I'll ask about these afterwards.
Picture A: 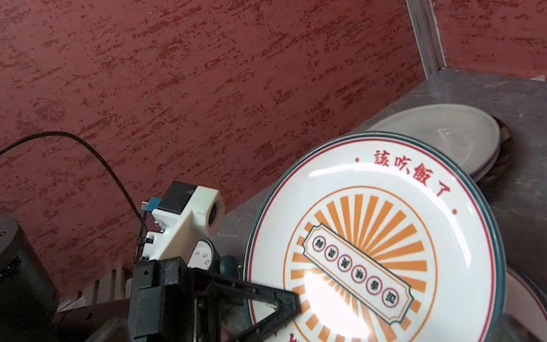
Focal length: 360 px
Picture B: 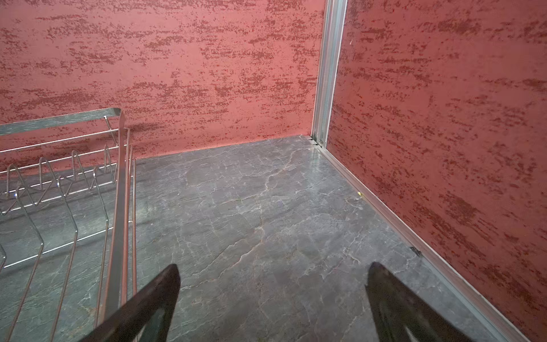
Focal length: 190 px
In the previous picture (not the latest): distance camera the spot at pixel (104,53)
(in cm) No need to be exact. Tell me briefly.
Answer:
The camera is 57 centimeters from the spot at pixel (104,53).
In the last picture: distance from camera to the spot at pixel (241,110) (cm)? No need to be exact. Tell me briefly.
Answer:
46 centimeters, roughly.
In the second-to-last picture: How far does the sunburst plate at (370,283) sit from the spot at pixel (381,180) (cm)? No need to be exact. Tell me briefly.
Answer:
Roughly 7 centimeters in a straight line.
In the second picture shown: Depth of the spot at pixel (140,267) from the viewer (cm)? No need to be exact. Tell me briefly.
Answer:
Approximately 22 centimeters.
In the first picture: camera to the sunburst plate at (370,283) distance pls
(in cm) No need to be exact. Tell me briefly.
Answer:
About 25 centimeters.
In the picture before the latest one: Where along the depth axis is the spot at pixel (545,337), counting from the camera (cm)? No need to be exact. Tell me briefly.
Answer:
Maybe 25 centimeters.
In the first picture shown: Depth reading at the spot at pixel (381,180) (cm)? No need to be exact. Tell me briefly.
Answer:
Around 27 centimeters.
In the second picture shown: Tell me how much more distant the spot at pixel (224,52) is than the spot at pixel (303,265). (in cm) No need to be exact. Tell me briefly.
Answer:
Looks like 17 centimeters.
